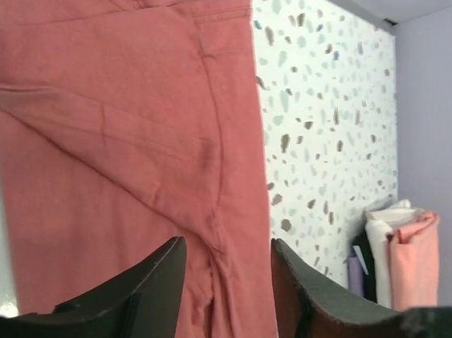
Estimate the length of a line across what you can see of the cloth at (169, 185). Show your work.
Physical span ~ 23.0 cm
Edge pixels: (4, 198), (265, 179)
Span in the image = sqrt((265 - 4)**2 + (198 - 179)**2) = 262 px
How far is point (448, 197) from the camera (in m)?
0.651
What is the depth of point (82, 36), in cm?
21.4
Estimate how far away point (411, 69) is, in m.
0.657
